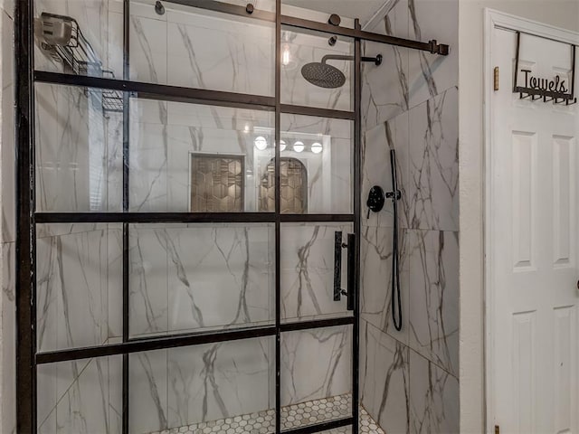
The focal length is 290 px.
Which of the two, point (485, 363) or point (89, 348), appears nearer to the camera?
point (89, 348)

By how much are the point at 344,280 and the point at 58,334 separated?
117 centimetres

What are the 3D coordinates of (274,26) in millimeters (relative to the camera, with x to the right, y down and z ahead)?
(-62, -793, 1201)

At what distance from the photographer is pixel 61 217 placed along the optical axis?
38.7 inches

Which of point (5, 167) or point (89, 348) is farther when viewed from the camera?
point (89, 348)

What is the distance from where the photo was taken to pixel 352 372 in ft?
4.45

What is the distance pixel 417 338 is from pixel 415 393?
0.31 m

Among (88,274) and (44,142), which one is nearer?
(44,142)

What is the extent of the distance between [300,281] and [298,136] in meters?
0.80

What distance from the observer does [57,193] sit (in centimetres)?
102

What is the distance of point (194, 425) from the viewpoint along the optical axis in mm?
1495

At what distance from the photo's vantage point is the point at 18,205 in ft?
2.97

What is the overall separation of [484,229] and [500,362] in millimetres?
643

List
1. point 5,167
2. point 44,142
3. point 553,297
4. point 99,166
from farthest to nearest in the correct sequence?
point 553,297 → point 99,166 → point 44,142 → point 5,167

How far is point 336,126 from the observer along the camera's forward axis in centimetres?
147

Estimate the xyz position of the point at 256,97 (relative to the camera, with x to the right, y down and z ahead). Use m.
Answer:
(-0.14, -0.51, 1.23)

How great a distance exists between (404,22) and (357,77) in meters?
0.74

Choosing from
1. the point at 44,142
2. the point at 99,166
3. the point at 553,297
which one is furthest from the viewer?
the point at 553,297

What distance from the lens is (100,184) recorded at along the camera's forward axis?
3.82ft

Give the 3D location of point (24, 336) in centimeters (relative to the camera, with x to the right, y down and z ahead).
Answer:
(-84, 38, 91)

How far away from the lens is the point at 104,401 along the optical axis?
1.33 m

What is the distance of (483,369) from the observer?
1344 mm

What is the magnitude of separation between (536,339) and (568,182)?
0.83 meters
